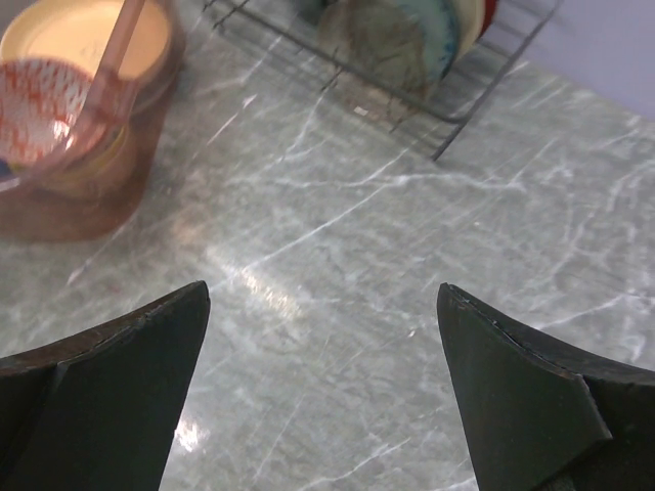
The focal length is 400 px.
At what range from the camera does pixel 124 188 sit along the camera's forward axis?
0.48m

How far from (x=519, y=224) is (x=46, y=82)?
540mm

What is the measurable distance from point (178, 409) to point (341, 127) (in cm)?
45.1

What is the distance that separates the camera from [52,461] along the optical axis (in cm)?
7.1

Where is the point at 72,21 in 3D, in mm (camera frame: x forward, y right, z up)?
(536, -354, 299)

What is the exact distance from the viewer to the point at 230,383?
40.2 cm

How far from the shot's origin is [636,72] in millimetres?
497

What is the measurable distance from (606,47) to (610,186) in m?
0.17

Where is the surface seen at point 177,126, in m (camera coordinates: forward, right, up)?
(0.523, -0.206, 0.153)

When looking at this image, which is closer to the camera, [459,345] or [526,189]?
[459,345]

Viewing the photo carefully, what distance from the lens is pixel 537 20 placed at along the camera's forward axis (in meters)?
0.51

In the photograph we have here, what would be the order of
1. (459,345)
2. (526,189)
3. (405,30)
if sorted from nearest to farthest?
(459,345) → (405,30) → (526,189)

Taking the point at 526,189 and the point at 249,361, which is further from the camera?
the point at 526,189

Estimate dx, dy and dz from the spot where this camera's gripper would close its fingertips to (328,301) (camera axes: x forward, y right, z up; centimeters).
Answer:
(28.5, -0.2, -4.3)

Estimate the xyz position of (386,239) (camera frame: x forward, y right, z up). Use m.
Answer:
(0.462, 0.059, 0.004)

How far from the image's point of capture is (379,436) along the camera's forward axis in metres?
0.38

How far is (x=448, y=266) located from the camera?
17.69 inches

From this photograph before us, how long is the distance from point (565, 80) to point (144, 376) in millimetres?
640

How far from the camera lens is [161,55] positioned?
494 mm

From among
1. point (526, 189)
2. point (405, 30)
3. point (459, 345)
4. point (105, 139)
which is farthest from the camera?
point (526, 189)

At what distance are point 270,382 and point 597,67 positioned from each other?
562 mm

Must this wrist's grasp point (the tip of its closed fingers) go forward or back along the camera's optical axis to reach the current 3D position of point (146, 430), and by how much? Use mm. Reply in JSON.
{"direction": "back", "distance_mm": 47}

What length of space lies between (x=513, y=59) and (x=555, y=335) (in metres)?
0.34

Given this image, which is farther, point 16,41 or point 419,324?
point 16,41

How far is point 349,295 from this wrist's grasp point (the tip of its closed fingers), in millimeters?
290

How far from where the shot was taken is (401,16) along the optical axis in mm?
438

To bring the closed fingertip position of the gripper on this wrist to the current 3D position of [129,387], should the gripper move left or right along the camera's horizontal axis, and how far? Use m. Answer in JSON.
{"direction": "left", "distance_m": 0.043}
